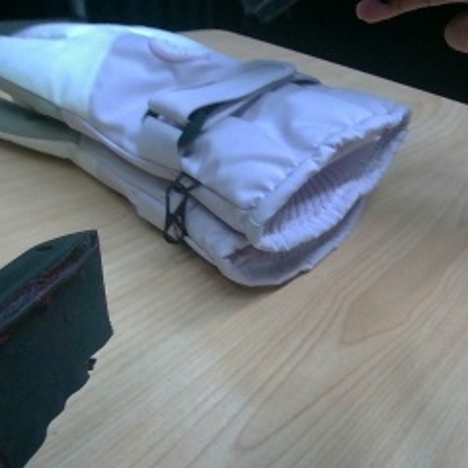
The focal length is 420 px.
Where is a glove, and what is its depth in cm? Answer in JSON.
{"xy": [242, 151], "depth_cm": 16.5}
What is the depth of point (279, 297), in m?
0.186
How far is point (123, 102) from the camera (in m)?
0.198
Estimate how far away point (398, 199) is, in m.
0.270
